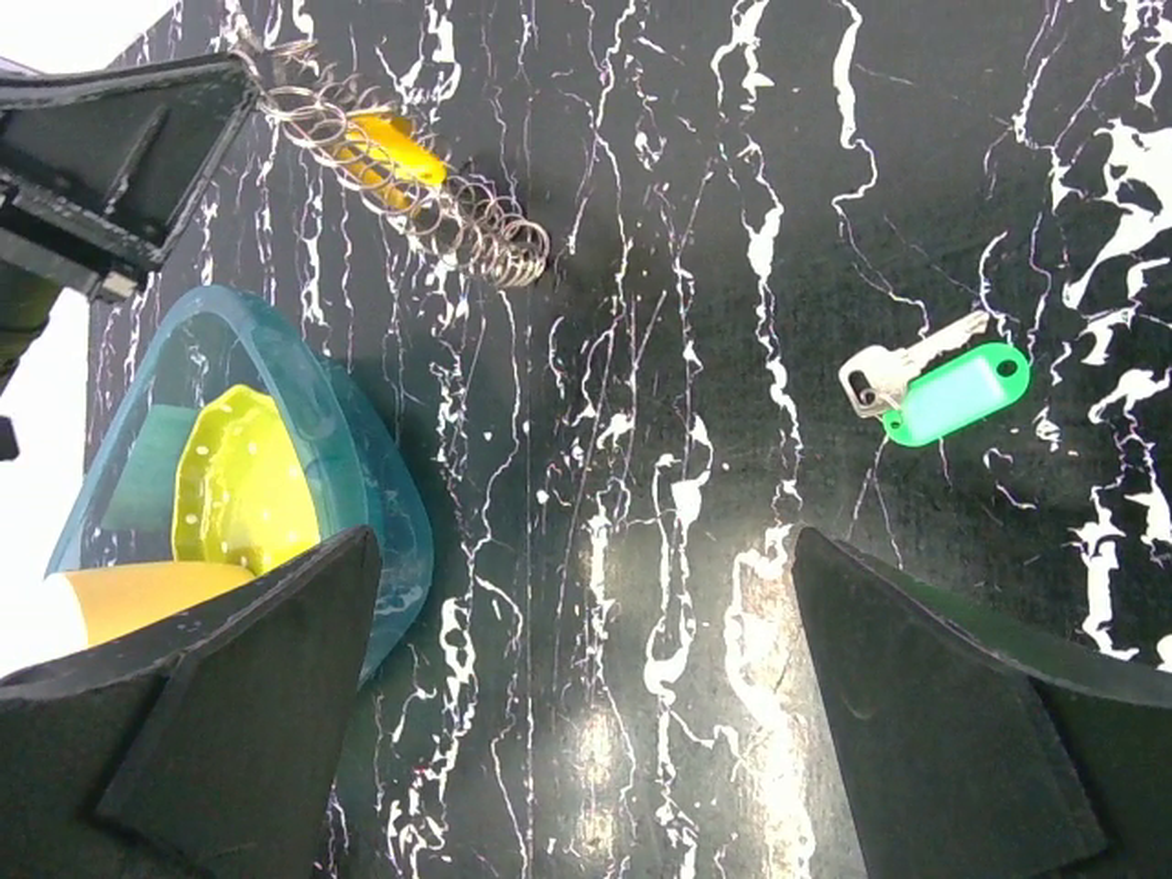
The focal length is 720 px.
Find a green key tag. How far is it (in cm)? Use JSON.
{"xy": [975, 385], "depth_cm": 23.9}
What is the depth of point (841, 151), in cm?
27.3
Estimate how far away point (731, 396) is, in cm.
29.6
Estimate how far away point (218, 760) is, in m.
0.083
